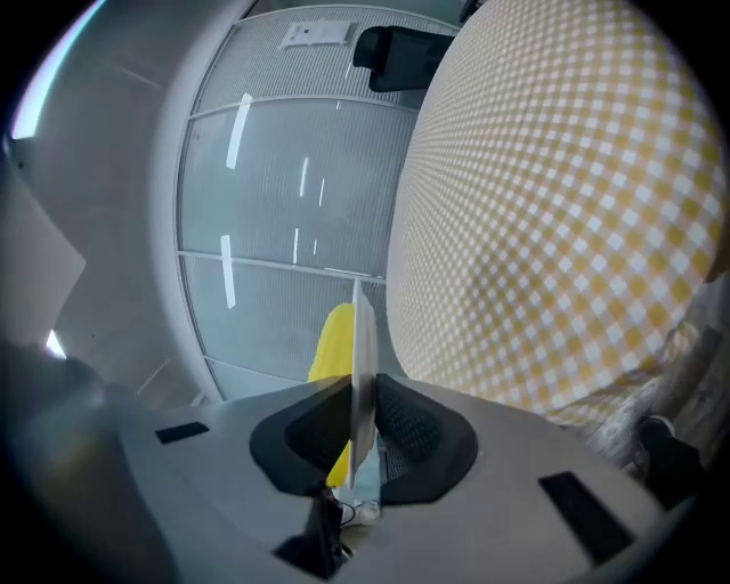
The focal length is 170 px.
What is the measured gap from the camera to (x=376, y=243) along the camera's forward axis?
98.1 centimetres

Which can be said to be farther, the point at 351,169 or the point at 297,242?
the point at 297,242

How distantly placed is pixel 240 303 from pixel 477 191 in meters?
1.424

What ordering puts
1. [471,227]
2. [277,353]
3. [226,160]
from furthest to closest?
[277,353], [226,160], [471,227]

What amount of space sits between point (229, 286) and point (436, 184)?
4.434 ft

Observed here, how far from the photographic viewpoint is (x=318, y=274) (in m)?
1.042

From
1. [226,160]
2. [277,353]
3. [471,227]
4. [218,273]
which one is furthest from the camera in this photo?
[277,353]

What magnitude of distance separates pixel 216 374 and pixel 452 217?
7.652ft

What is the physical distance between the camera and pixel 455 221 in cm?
25.7

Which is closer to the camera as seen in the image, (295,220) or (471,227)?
(471,227)

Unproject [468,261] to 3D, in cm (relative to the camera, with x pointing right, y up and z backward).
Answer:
(14.1, 4.0, -21.7)

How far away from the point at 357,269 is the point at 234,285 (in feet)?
2.890

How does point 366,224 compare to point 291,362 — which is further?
point 291,362

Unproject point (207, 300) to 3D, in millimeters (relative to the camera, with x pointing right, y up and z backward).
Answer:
(-1256, -77, -1079)

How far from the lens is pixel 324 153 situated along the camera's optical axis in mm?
775

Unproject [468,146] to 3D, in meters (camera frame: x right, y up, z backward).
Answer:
(0.171, 0.242, -0.213)

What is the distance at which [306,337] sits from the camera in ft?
3.991

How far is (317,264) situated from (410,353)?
2.681 ft

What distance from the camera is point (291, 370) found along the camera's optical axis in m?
1.348

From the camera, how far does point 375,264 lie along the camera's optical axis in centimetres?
103.0

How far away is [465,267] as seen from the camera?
0.726ft

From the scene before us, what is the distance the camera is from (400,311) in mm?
498

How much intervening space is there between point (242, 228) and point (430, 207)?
108.6cm
